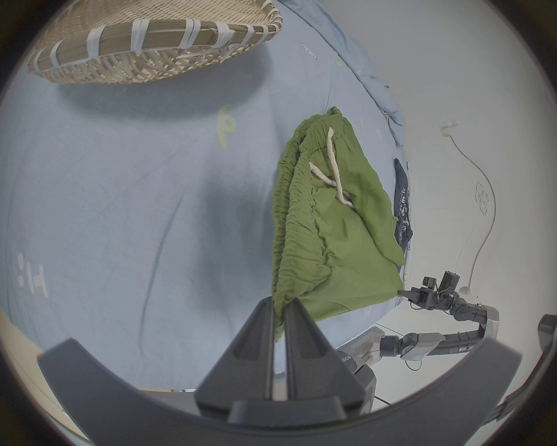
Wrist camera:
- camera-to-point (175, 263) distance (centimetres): 10
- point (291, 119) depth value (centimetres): 18
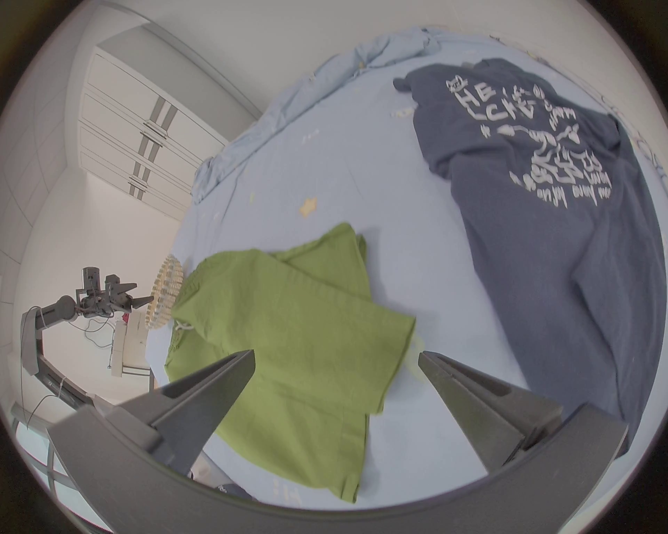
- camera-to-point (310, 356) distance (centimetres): 15
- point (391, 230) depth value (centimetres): 18
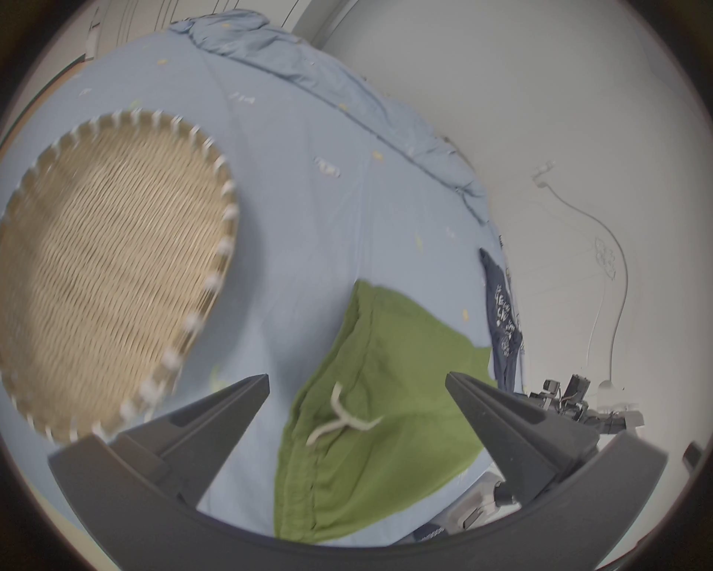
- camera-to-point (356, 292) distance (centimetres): 24
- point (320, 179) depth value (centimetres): 28
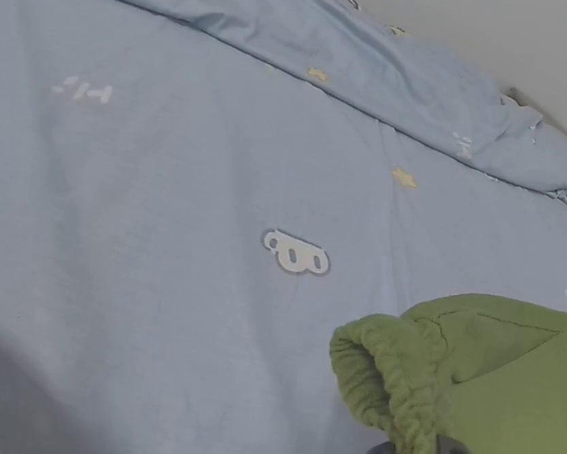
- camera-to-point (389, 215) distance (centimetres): 33
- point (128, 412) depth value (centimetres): 16
